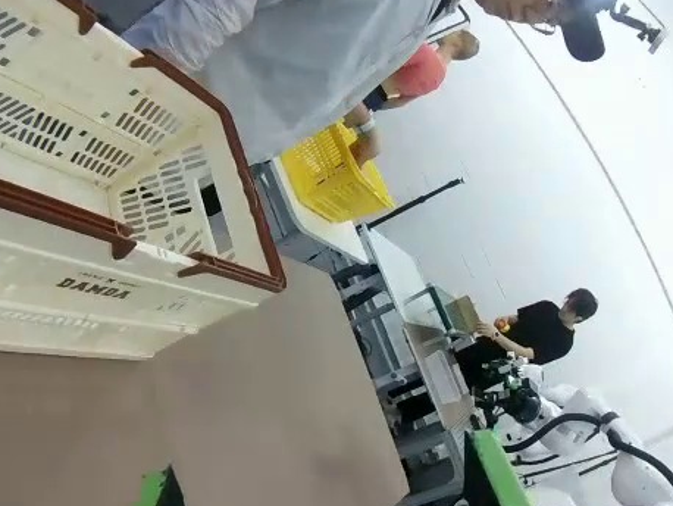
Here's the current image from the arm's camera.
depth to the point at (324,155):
1.56 m
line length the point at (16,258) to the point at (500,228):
4.72 m
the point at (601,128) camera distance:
4.46 m
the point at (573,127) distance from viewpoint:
4.56 m
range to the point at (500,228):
4.70 m
